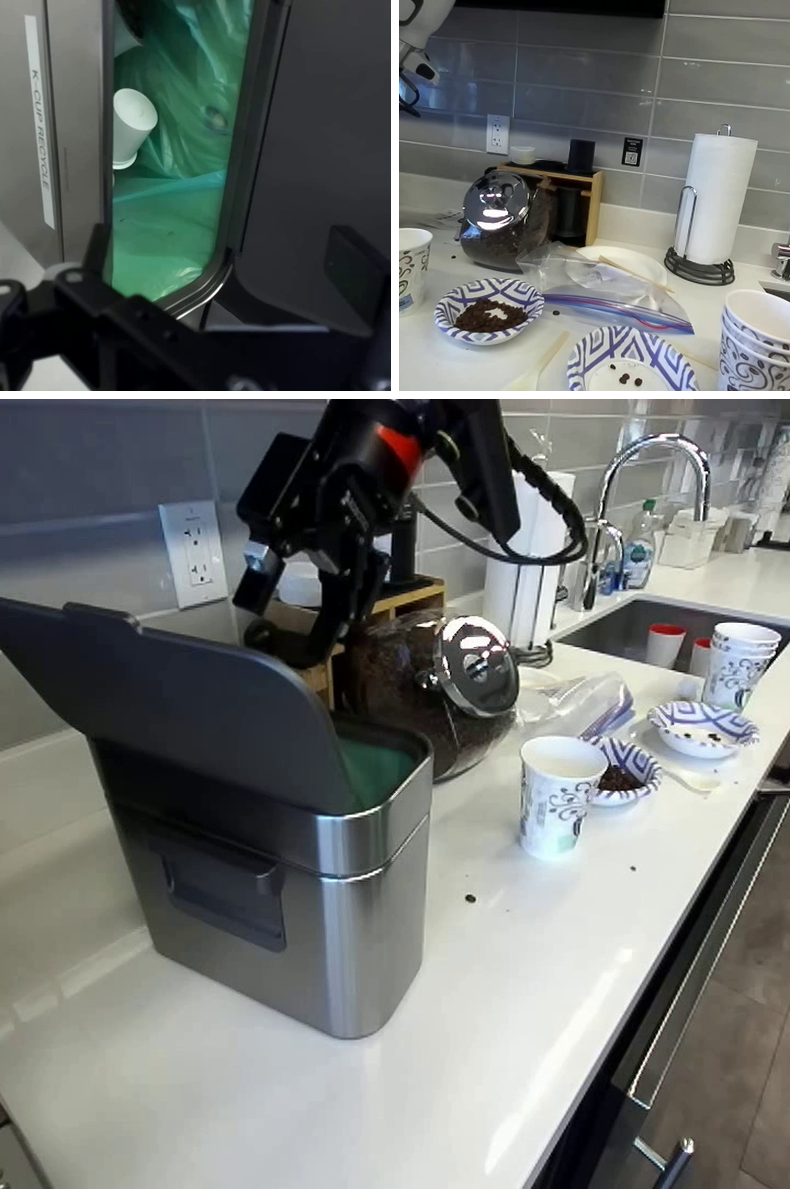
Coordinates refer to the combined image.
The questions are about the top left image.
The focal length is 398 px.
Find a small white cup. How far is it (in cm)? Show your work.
Position in the image: (135, 122)
Opposite edges: (135, 159), (135, 89)
Size in pixels = 159 - 89 = 70 px
Physical size: about 5.4 cm
Distance = focal length * physical size / size in pixels = 398 * 5.4 / 70 = 30.7 cm
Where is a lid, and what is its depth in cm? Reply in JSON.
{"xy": [352, 119], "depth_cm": 21.4}
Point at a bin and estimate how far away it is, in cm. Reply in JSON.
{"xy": [10, 109], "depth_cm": 24.5}
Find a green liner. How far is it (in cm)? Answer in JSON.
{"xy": [167, 234], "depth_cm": 31.2}
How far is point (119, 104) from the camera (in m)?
0.286
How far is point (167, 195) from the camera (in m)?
0.305
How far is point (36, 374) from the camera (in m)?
0.464
